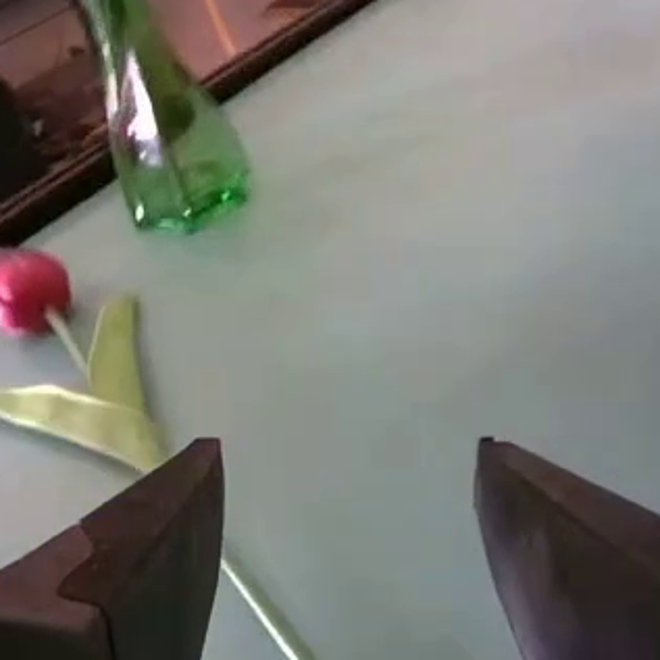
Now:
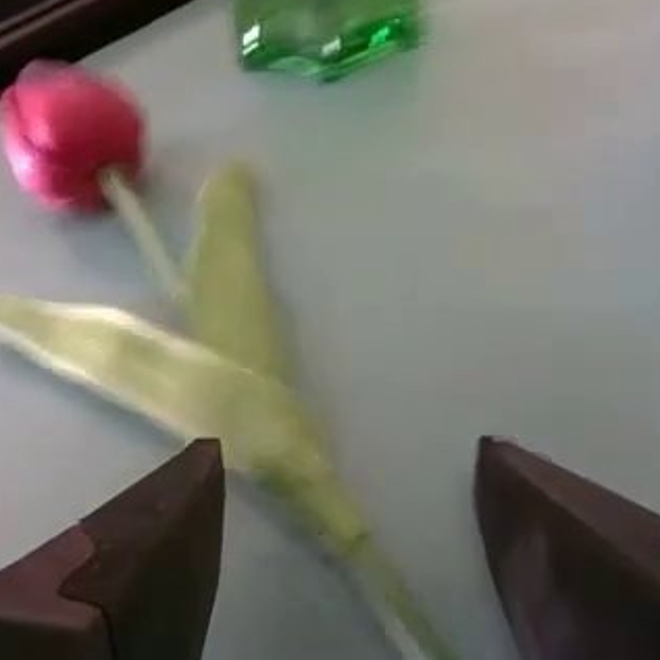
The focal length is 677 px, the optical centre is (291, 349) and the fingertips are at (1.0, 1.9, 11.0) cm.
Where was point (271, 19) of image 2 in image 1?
[149, 197]
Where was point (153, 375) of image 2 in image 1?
[70, 419]
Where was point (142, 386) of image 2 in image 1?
[68, 424]
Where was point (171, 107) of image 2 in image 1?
[88, 263]
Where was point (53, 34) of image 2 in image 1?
[9, 225]
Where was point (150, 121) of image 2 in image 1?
[77, 273]
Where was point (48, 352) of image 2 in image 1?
[16, 417]
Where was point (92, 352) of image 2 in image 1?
[40, 411]
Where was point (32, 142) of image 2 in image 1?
[0, 298]
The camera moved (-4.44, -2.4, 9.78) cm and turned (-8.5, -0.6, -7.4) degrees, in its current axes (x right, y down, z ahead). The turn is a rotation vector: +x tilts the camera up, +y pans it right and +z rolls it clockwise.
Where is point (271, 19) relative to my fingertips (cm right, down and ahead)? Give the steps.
Same point in image 1: (149, 197)
Lens distortion: small
With the camera's turn undone = (149, 197) rotated by (8.5, 0.6, 7.4) degrees = (178, 70)
Shift in x = 178 - 271 = -93 px
Pixels from centre = 178 - 291 = -113 px
Depth = (focal length * move right - pixels from centre * move ahead) / shift = (677 * (-4.44) - (-113) * 9.78) / (-93) = (-3005.88 - (-1105.14)) / (-93) = -1900.74 / (-93) = 20.4 cm
Right of the camera = (x - centre x) * depth / focal length = (271 - 291) * 20.4 / 677 = -0.6 cm
Down from the camera = (y - centre y) * depth / focal length = (19 - 349) * 20.4 / 677 = -9.9 cm
From the fingertips = (right, down, depth) - fingertips = (-0.6, -9.9, 20.4) - (1.0, 1.9, 11.0) = (-1.6, -11.8, 9.4) cm
Would closing now pinch that exact spot? no
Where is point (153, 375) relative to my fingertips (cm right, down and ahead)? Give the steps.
Same point in image 1: (70, 419)
Lens distortion: small
With the camera's turn undone = (70, 419) rotated by (8.5, 0.6, 7.4) degrees = (77, 290)
Shift in y = 290 - 375 = -85 px
Pixels from centre = 290 - 349 = -59 px
Depth = (focal length * move down - pixels from centre * move ahead) / shift = (677 * (-2.4) - (-59) * 9.78) / (-85) = (-1624.8 - (-577.02)) / (-85) = -1047.78 / (-85) = 12.3 cm
Right of the camera = (x - centre x) * depth / focal length = (153 - 291) * 12.3 / 677 = -2.5 cm
Down from the camera = (y - centre y) * depth / focal length = (375 - 349) * 12.3 / 677 = 0.5 cm
From the fingertips = (right, down, depth) - fingertips = (-2.5, 0.5, 12.3) - (1.0, 1.9, 11.0) = (-3.5, -1.4, 1.3) cm
Would closing now pinch that exact spot? no
